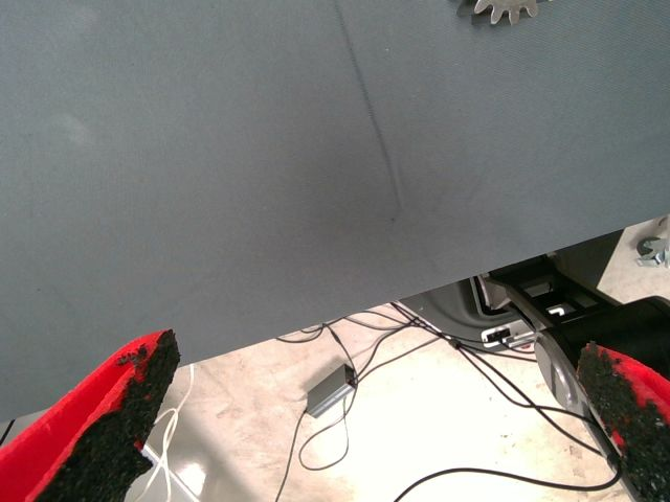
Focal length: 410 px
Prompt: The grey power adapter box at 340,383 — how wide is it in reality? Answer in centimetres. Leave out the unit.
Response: 10.0

